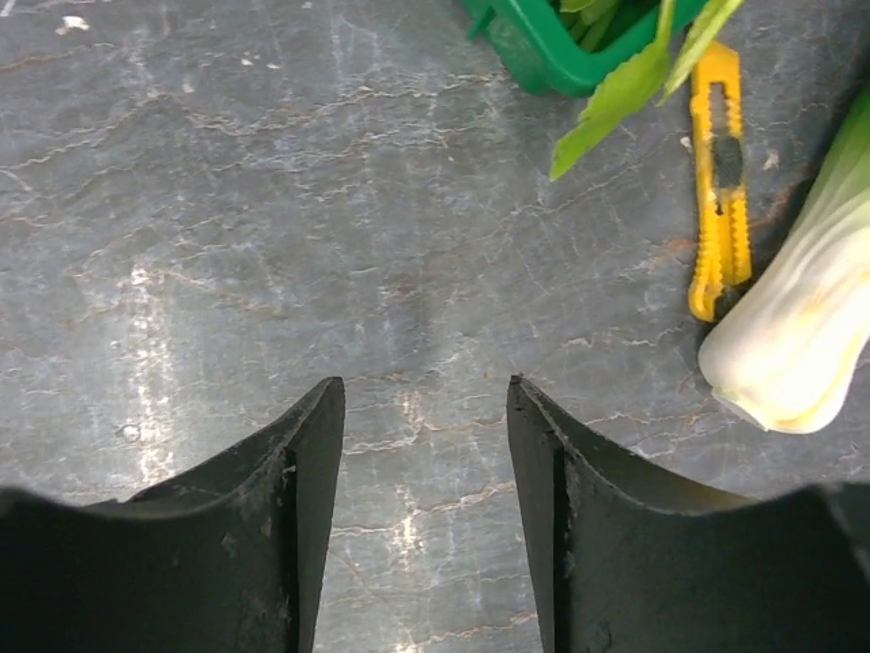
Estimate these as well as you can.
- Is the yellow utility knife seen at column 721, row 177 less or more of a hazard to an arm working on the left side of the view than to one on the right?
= less
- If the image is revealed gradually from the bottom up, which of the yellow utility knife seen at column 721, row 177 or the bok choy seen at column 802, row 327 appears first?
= the bok choy
